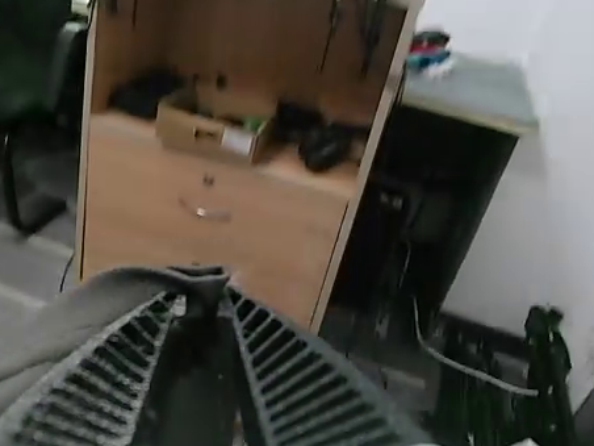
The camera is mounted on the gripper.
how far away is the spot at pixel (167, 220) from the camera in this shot around 106 centimeters
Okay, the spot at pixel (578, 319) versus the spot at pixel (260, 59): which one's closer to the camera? the spot at pixel (260, 59)
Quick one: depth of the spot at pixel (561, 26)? around 125 centimeters
